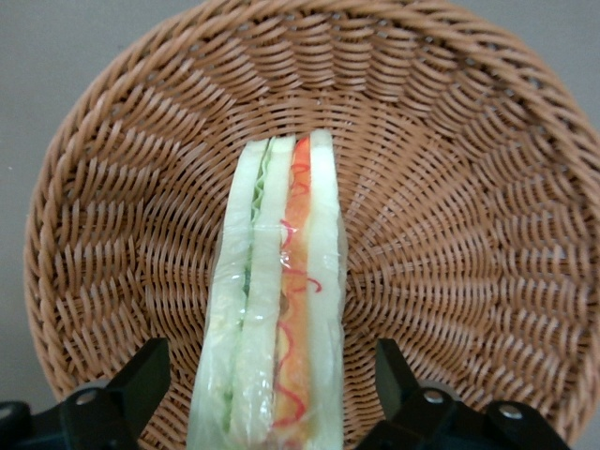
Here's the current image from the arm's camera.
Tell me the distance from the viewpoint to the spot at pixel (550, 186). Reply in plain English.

The distance between the camera and the spot at pixel (550, 186) comes out to 17.2 cm.

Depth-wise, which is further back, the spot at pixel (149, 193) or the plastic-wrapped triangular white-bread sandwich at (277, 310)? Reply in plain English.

Seen from the camera, of the spot at pixel (149, 193) and the plastic-wrapped triangular white-bread sandwich at (277, 310) the further one is the spot at pixel (149, 193).

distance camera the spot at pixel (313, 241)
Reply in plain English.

The camera sees the spot at pixel (313, 241) at a depth of 14.0 cm.

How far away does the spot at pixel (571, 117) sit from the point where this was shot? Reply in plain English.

The z-distance from the camera to the spot at pixel (571, 117) is 15.6 cm.

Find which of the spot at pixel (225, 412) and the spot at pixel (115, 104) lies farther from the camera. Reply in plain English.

Of the spot at pixel (225, 412) and the spot at pixel (115, 104), the one with the larger depth is the spot at pixel (115, 104).

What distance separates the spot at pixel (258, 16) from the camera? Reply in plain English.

Measured from the camera, the spot at pixel (258, 16) is 15.7 cm away.

